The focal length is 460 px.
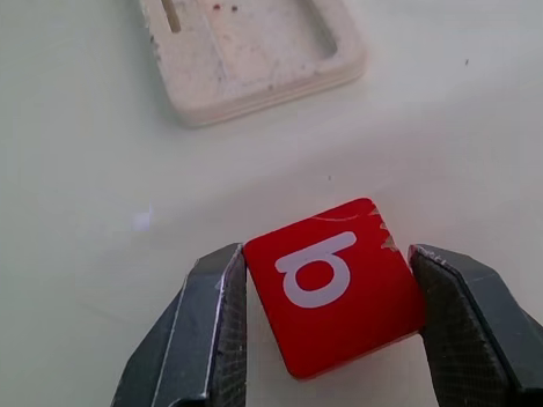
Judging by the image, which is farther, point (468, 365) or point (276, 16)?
point (276, 16)

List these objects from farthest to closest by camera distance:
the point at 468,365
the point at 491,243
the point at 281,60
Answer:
1. the point at 281,60
2. the point at 491,243
3. the point at 468,365

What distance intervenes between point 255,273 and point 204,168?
40 millimetres

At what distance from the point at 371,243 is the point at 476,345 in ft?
0.127

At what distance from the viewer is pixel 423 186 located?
11.6 cm

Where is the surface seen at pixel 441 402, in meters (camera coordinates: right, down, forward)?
(0.032, 0.037, 0.081)

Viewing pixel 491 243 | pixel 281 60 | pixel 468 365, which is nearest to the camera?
pixel 468 365

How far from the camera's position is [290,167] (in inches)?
4.91

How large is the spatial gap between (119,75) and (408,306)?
4.38 inches

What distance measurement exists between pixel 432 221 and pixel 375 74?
0.051 m

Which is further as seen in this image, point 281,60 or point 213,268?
point 281,60

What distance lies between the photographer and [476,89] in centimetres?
13.0

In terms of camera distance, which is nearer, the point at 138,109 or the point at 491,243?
the point at 491,243

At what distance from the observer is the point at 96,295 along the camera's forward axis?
113 millimetres

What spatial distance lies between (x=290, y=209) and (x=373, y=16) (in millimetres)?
73

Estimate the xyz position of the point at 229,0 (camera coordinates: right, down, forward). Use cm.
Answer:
(-1.3, -6.6, 15.2)

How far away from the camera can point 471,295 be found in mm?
70

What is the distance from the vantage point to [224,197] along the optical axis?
0.403 feet

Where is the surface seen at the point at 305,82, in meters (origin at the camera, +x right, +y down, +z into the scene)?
(0.010, -0.035, 0.135)

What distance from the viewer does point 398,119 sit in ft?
0.420

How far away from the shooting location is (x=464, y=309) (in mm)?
69

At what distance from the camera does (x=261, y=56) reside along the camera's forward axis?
5.57 inches
